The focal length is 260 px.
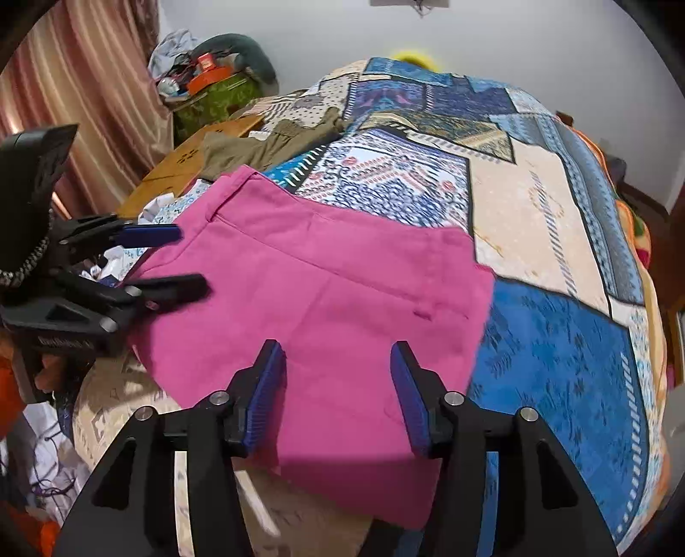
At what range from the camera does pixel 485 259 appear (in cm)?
18.6

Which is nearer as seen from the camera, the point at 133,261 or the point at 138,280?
the point at 138,280

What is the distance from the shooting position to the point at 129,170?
3.808 feet

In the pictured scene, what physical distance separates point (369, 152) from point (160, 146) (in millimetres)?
1743

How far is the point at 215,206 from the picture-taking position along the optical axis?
0.19m

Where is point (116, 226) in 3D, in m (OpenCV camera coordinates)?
(-0.170, -0.045, 0.150)

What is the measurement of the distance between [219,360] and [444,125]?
403mm

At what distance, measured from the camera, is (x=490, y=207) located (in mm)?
229

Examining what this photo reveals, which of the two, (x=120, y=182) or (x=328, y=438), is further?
(x=120, y=182)

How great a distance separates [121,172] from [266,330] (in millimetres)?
1717

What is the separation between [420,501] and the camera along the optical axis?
0.08 metres

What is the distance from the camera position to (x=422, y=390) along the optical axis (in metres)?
0.08

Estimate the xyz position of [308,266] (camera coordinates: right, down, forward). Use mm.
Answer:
(-16, -10, 155)

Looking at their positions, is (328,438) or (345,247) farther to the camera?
(345,247)

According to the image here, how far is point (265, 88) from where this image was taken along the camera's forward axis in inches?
55.28

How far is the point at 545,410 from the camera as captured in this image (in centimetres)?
11.3

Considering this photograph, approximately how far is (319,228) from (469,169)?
0.22 metres
